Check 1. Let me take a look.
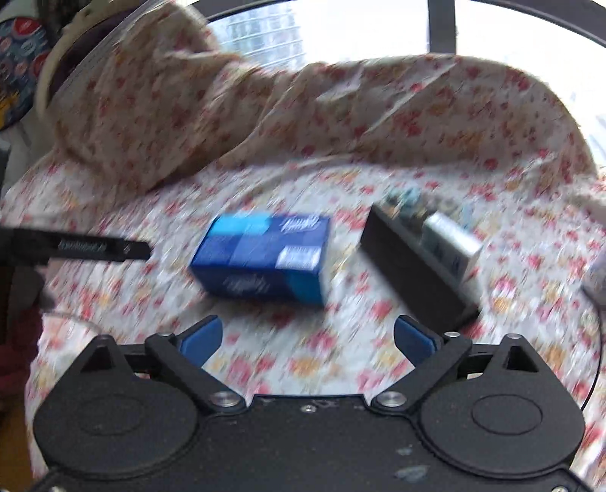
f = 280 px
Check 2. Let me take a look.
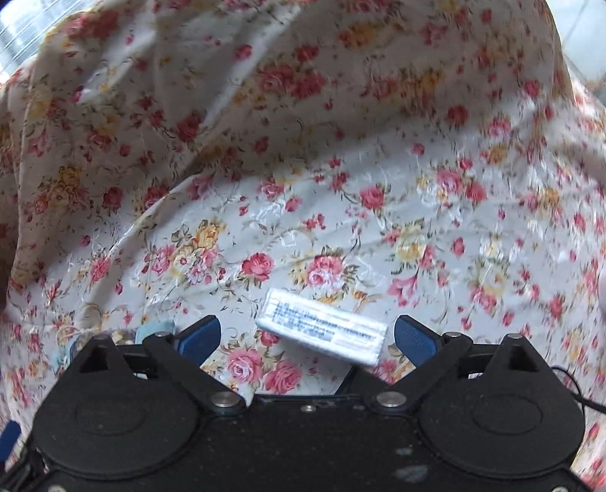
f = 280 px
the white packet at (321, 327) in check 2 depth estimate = 15 centimeters
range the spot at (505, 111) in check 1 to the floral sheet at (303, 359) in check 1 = 51 centimeters
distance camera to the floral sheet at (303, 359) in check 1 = 27 centimeters
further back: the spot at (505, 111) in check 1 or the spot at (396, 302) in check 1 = the spot at (505, 111) in check 1
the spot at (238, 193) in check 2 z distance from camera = 24 centimeters
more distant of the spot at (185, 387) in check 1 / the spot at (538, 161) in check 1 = the spot at (538, 161) in check 1
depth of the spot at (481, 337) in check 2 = 19 centimeters
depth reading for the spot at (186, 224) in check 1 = 46 centimeters
